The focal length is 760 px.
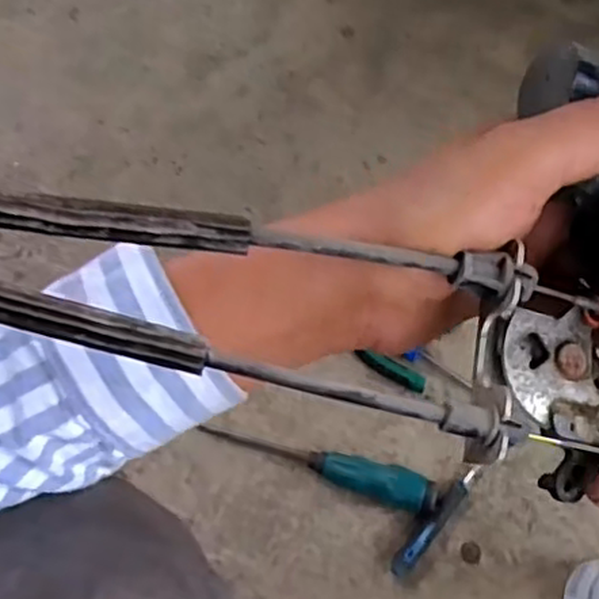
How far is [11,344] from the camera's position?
0.789ft

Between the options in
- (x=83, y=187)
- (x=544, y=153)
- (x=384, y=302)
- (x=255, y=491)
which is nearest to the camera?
(x=544, y=153)

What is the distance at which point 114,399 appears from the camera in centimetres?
24.0

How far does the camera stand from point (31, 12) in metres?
0.836

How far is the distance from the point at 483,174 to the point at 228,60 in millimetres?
637

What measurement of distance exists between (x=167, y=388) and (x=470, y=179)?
0.115 metres

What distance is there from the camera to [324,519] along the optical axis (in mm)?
629

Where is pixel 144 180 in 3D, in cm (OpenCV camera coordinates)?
(-15.4, -11.9, 76.1)

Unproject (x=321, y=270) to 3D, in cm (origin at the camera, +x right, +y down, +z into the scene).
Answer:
(0.7, -0.9, 23.0)

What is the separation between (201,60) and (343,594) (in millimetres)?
544

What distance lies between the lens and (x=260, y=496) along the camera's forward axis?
647 millimetres

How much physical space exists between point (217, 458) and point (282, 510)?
2.77 inches

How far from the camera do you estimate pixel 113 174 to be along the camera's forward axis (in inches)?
30.18

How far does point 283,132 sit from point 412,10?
0.197m

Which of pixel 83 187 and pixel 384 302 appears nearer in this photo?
pixel 384 302

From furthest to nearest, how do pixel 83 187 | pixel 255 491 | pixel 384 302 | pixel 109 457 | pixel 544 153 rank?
pixel 83 187
pixel 255 491
pixel 109 457
pixel 384 302
pixel 544 153

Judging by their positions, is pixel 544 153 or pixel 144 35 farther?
pixel 144 35

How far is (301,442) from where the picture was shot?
2.158 feet

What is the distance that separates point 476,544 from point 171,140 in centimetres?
48.1

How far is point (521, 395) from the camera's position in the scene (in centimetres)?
22.7

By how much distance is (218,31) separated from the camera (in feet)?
2.673

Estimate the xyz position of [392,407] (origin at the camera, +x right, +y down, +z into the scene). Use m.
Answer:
(0.025, 0.029, 0.206)
